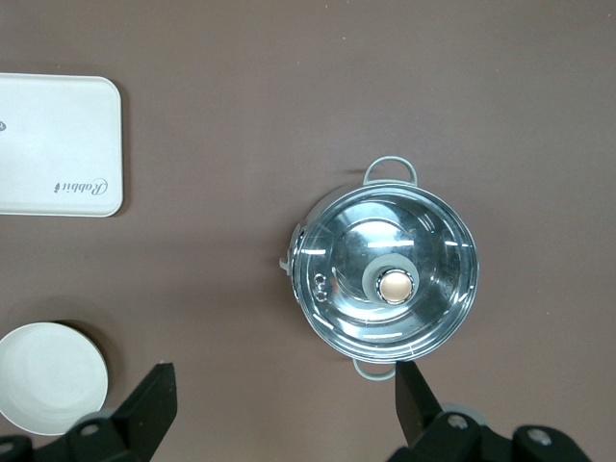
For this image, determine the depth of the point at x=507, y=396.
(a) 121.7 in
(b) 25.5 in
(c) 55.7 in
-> b
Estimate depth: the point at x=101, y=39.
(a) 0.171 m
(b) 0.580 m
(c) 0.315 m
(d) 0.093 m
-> b
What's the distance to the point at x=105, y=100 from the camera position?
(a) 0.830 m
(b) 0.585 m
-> b
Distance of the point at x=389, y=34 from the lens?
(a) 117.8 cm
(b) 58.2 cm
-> b
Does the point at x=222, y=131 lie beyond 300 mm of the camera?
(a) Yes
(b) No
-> a
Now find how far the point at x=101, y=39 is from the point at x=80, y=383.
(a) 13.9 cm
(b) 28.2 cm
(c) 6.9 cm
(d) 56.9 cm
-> d
